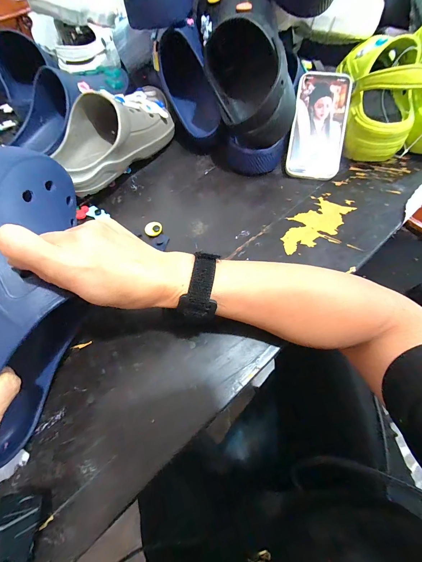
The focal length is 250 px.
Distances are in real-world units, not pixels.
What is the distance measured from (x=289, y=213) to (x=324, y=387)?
30.7 cm

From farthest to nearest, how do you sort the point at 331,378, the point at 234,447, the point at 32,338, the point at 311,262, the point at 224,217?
the point at 234,447
the point at 331,378
the point at 224,217
the point at 311,262
the point at 32,338

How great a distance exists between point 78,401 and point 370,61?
623mm

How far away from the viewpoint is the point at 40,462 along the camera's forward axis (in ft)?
0.823

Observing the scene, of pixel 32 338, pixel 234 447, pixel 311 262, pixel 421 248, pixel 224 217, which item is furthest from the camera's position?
pixel 421 248

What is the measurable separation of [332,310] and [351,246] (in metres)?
0.165

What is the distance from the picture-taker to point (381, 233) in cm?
35.6

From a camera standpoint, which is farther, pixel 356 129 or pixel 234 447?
pixel 234 447

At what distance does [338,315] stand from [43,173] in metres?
0.325

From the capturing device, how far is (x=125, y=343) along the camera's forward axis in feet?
0.986

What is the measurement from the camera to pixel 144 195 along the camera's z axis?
42.1cm

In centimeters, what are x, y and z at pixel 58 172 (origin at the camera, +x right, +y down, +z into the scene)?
(-16.9, -12.0, 27.7)

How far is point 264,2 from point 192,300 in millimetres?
445

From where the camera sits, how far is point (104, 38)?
556mm

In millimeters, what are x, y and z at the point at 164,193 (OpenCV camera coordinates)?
(-78, -148, 422)

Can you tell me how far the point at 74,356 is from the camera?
0.297m

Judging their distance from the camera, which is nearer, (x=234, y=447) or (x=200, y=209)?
(x=200, y=209)

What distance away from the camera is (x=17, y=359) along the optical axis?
0.851 feet

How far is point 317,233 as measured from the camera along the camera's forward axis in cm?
36.3

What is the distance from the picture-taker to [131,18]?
0.373 m

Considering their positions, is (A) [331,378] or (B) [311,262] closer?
(B) [311,262]

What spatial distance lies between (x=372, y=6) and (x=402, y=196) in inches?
13.08

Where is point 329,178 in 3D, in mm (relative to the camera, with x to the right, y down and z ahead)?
(193, -168, 410)
